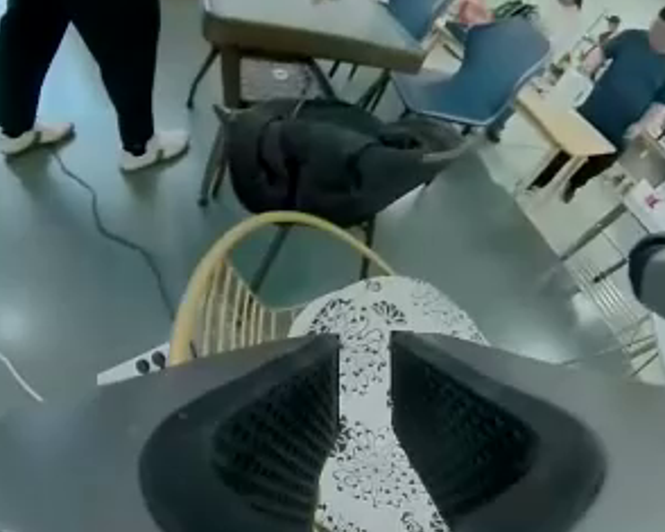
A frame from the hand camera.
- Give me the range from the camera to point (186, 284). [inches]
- about 36.4 in
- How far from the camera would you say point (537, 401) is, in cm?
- about 6.9 cm
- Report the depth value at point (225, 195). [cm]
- about 109.0 cm
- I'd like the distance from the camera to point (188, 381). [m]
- about 0.082 m
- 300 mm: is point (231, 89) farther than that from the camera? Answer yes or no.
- yes
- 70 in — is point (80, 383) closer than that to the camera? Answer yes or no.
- yes
